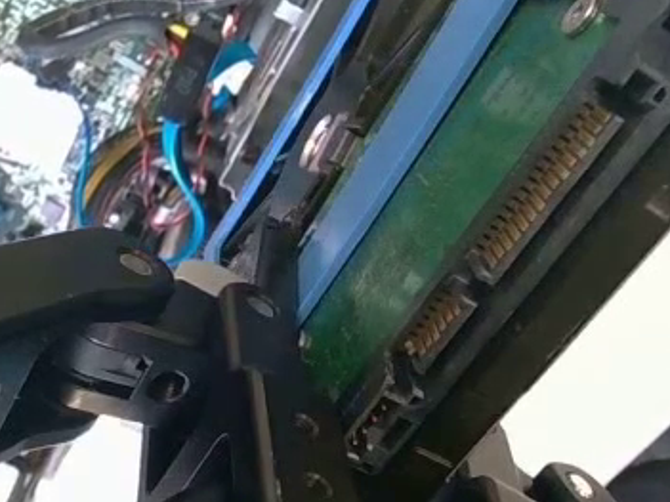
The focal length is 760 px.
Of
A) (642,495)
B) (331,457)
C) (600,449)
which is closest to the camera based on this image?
(331,457)

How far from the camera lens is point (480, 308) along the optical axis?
0.104 meters

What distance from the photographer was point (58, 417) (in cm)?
10.0

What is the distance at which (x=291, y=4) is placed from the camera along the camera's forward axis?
287 millimetres

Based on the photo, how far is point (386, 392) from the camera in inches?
4.28

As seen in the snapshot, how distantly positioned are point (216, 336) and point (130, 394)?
0.048 ft

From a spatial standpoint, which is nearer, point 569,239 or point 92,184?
point 569,239

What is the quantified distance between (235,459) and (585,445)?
0.475 m

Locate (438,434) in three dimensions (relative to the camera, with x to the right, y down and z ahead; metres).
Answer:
(0.015, 0.027, 0.110)

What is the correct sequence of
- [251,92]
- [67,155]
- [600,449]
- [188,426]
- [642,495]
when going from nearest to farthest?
[188,426] → [251,92] → [67,155] → [600,449] → [642,495]

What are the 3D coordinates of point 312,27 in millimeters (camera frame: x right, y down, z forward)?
(-8, -70, 247)

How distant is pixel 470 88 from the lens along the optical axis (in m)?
0.120

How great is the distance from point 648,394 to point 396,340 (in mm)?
436

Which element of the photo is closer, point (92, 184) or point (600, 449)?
point (92, 184)

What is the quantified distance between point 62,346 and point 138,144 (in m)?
0.247

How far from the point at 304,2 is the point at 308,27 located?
4.0 centimetres

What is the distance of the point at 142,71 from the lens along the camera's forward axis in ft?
1.228

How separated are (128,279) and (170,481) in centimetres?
2.9

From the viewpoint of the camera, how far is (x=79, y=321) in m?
0.097

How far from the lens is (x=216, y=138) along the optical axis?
33.0 cm

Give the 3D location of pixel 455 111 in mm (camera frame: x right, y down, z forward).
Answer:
(19, -21, 121)

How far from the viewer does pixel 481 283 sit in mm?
105

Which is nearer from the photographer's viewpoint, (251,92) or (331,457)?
(331,457)
